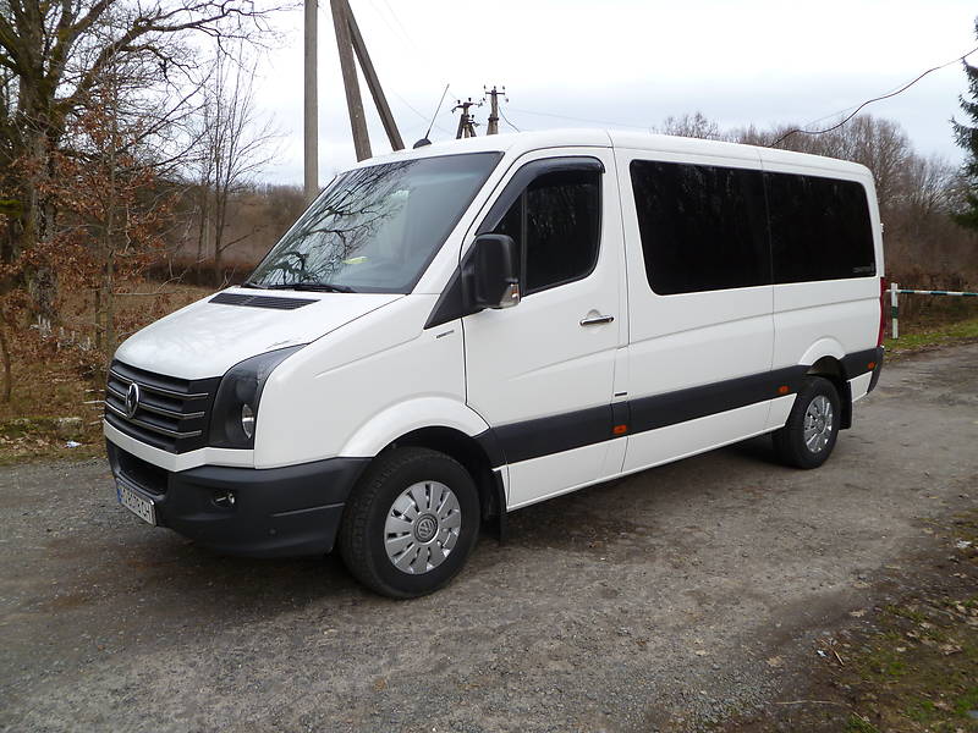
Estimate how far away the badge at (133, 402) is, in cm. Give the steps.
Edge pixels: (133, 382), (131, 418)
Real size ≈ 16.3 cm
Apparent size = √((133 − 131)² + (418 − 382)²) = 36 px
Focal length ≈ 790 px
Depth = focal length × real size / apparent size = 790 × 16.3 / 36 = 357.7 cm
